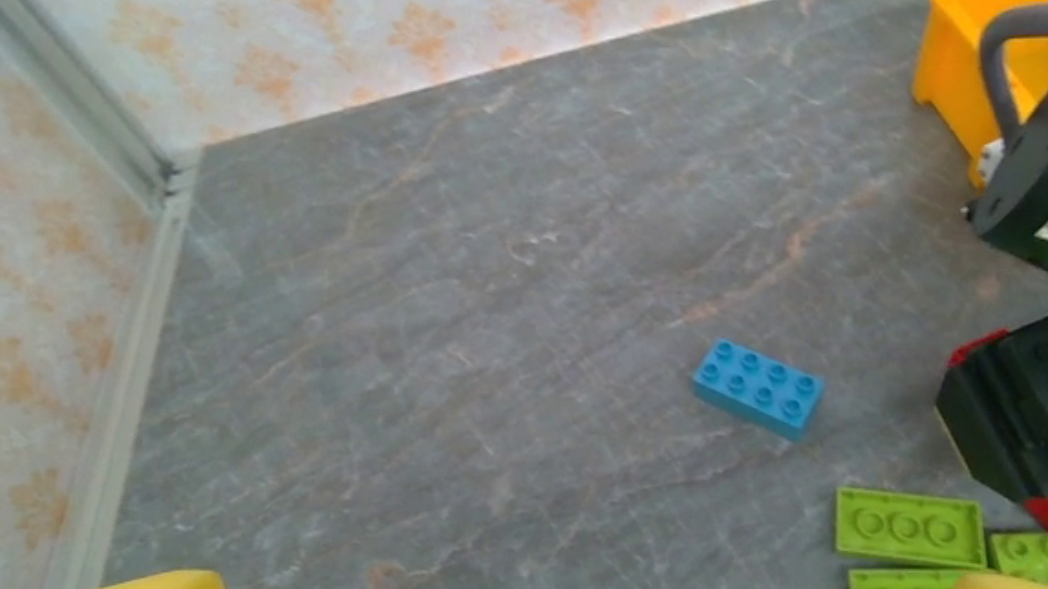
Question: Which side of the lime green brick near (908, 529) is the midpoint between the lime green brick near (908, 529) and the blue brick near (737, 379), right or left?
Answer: left

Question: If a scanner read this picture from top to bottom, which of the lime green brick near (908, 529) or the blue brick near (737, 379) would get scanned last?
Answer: the lime green brick

